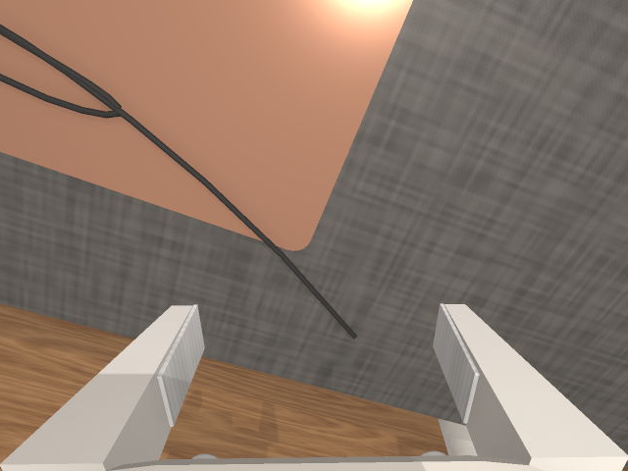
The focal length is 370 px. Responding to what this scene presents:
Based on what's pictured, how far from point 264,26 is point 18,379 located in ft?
1.780

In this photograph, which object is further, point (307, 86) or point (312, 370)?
point (312, 370)

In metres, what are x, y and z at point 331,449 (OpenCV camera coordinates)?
(0.025, 0.306, 0.529)

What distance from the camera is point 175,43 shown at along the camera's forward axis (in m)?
0.160

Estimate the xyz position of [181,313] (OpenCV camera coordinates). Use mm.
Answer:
(-37, 22, 104)

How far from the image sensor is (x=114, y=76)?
0.167 meters

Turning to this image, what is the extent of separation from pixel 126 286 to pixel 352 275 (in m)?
0.132

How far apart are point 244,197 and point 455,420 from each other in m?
0.218

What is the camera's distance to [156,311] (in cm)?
22.7

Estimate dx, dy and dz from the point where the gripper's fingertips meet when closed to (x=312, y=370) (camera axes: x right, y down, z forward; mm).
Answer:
(-2, 62, 134)

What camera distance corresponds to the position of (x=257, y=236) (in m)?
0.201

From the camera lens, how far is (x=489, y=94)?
0.540ft

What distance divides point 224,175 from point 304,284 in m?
0.074

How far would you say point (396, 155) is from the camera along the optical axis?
17.9 centimetres

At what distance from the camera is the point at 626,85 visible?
0.526 feet

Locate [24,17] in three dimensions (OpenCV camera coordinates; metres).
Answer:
(-0.120, -0.091, 0.158)

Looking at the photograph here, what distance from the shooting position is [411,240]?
19.9 cm

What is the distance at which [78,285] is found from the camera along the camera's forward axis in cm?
22.0

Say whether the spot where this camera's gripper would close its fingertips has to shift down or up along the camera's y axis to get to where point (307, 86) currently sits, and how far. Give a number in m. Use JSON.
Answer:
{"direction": "up", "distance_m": 0.094}

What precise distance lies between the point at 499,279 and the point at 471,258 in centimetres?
2.3

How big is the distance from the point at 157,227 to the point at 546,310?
0.229m
